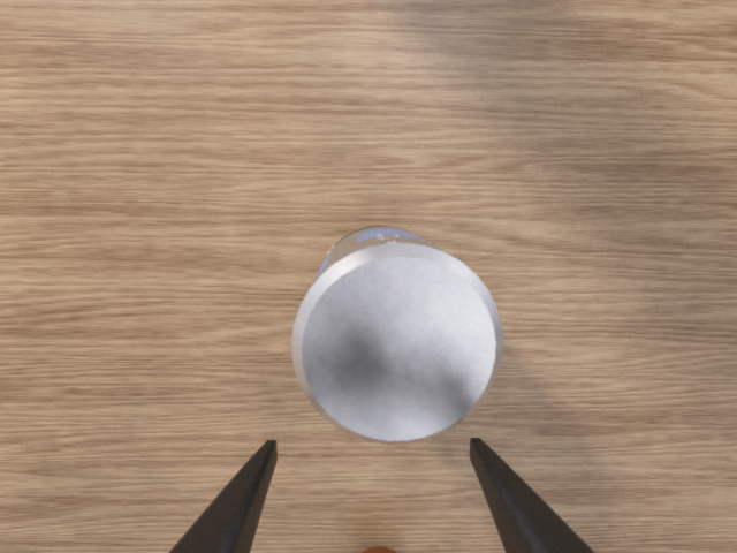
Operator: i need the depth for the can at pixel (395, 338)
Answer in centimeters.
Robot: ~13.5 cm.
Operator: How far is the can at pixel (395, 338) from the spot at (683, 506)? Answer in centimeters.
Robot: ~29.2 cm.
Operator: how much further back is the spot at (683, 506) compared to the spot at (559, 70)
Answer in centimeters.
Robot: ~5.6 cm.
